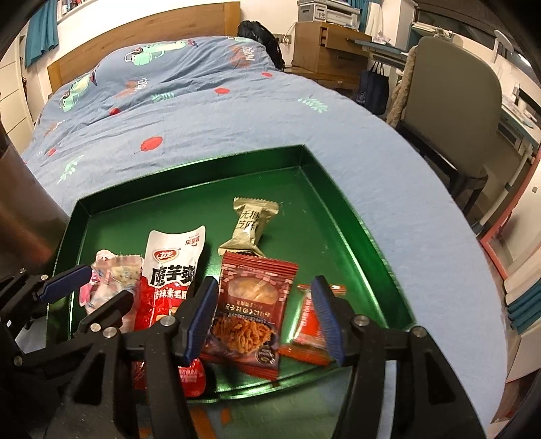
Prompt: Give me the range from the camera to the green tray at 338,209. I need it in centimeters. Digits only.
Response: 18.9

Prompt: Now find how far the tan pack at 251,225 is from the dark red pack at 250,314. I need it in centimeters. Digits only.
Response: 6.8

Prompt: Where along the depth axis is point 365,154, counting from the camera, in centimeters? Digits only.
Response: 27.4

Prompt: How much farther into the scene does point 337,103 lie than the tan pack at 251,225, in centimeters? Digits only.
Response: 24.5

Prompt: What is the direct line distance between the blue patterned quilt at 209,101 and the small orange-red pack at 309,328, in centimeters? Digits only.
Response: 49.2

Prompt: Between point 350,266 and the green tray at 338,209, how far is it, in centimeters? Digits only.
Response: 5.5

